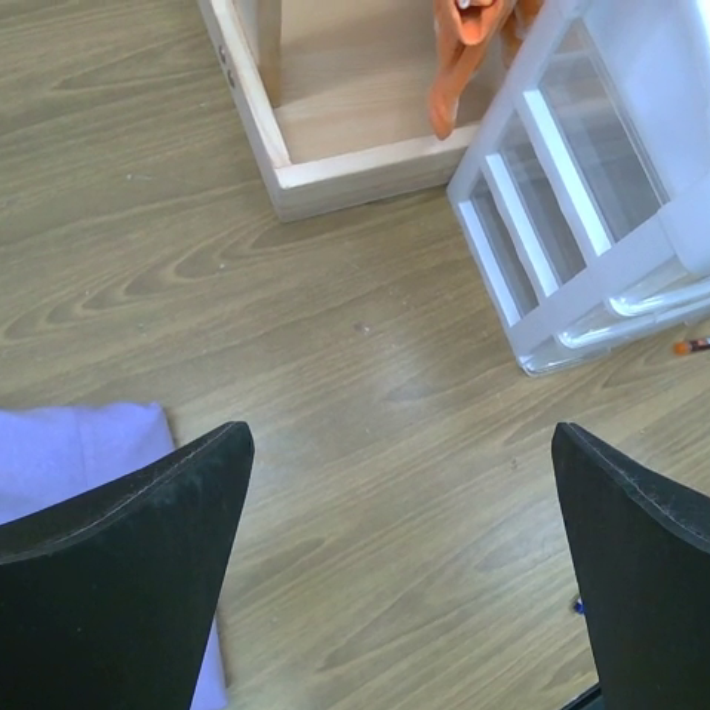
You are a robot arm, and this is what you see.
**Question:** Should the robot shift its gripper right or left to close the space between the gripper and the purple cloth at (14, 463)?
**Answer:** left

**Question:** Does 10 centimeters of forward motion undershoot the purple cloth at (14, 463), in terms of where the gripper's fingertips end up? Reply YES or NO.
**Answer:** NO

